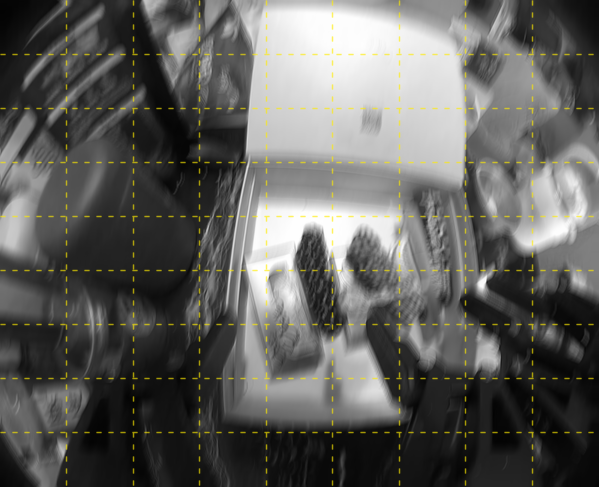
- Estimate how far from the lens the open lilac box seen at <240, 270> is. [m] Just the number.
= 0.190
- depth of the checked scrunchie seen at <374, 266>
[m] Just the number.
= 0.181
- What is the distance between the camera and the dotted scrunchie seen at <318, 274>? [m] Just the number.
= 0.202
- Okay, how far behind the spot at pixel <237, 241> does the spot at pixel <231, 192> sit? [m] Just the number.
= 0.069
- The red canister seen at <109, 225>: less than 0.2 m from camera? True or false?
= true
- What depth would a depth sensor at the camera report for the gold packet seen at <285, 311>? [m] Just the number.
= 0.177
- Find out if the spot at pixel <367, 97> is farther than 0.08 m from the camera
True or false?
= true
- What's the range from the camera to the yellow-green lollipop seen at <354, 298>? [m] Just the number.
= 0.175
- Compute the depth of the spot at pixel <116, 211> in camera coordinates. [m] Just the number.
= 0.108
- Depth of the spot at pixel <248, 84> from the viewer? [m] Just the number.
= 0.169
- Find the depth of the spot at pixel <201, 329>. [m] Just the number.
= 0.212
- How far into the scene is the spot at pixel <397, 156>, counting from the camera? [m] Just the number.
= 0.187
